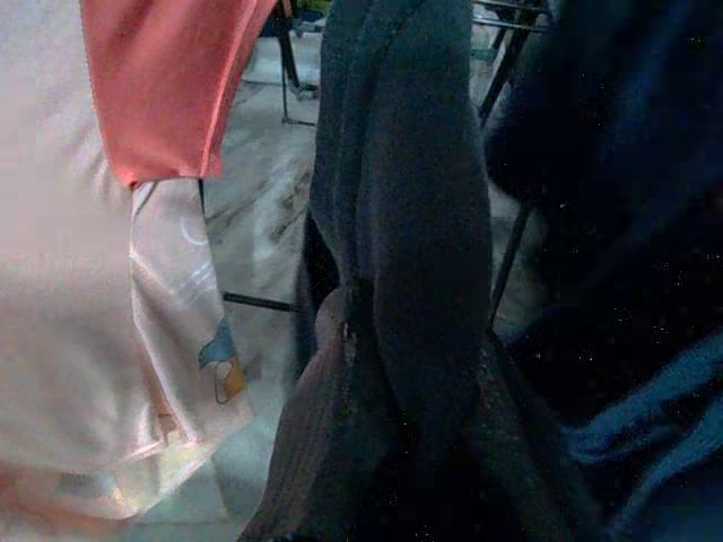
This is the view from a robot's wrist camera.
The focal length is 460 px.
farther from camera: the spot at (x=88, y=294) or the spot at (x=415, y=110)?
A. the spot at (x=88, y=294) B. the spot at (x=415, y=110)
A
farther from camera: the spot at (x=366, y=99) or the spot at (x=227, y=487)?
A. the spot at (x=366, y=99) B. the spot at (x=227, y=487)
B
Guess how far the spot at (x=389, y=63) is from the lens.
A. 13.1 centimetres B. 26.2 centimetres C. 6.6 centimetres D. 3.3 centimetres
C
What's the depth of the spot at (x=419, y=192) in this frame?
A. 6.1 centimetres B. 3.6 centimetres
A
